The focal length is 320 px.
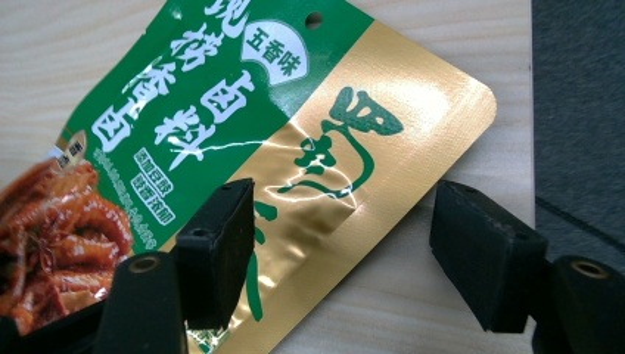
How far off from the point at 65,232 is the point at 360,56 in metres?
0.148

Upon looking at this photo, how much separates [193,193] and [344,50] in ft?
0.276

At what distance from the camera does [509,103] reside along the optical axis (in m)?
0.113

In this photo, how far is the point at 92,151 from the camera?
0.493 feet

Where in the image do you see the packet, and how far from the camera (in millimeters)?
[221, 89], 140 millimeters

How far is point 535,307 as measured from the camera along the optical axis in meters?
0.065

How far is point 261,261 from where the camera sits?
0.387 feet

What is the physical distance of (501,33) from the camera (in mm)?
120

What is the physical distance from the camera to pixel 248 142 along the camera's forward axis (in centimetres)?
13.0

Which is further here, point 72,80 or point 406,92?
point 72,80

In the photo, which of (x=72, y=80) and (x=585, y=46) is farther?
(x=585, y=46)

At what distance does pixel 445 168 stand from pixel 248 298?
0.083 m

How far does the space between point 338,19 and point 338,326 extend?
0.392ft

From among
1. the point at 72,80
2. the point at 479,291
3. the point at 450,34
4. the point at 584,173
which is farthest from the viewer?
the point at 584,173

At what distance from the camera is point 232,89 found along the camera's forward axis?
0.454 feet

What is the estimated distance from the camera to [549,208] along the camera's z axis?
23.21 inches

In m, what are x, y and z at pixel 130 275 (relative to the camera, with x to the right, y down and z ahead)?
(-0.035, 0.019, 0.061)

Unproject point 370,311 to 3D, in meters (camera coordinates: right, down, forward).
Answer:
(0.020, 0.046, 0.109)
